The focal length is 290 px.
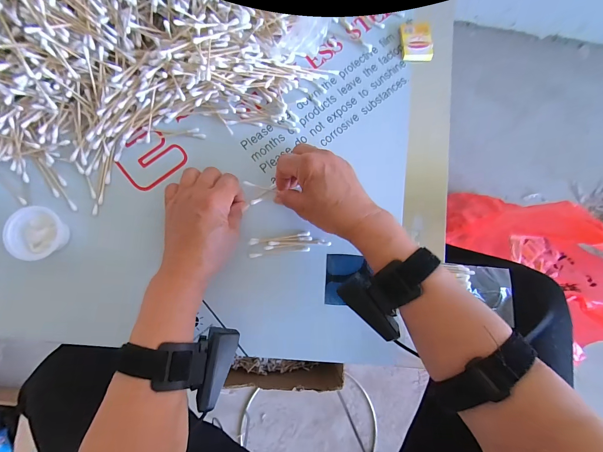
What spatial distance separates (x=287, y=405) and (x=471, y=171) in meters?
0.88

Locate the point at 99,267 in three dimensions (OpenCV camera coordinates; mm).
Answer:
(-221, 45, 319)

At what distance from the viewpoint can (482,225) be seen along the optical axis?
2.073ft

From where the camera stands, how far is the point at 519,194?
2.900 ft

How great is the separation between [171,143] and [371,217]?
9.81 inches

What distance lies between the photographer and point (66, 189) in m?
0.33

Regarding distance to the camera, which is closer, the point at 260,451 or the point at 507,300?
the point at 507,300

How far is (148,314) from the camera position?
25.4 centimetres

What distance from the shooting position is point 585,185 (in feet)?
2.93

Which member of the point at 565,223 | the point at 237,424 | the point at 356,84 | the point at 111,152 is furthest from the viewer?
the point at 237,424

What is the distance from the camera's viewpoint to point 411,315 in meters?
0.25

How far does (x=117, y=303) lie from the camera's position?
1.076 feet

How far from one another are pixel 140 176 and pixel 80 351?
21.3 centimetres

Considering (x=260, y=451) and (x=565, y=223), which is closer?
(x=565, y=223)

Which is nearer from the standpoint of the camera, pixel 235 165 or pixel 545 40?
pixel 235 165

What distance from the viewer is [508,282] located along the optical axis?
13.52 inches

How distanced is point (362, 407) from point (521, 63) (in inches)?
46.43

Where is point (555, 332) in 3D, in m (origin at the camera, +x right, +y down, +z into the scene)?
(0.279, 0.117, 0.322)

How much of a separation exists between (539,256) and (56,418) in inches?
37.66

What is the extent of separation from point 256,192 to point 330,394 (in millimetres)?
647

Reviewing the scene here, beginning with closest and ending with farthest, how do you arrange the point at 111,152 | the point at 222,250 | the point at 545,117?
the point at 222,250 → the point at 111,152 → the point at 545,117

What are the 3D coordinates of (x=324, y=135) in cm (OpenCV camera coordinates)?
(2.8, -11.4, 36.8)

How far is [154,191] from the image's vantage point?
343mm
